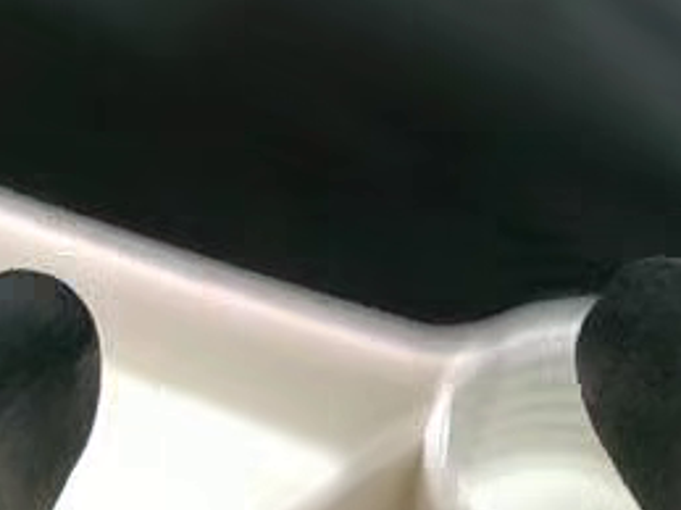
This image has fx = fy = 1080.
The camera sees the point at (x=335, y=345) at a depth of 17.3 cm.
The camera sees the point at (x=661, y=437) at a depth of 8.9 cm.
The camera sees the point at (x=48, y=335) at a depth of 8.7 cm.
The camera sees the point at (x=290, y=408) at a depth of 17.1 cm.
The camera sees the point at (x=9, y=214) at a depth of 19.1 cm.
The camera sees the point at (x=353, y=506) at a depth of 15.4 cm.
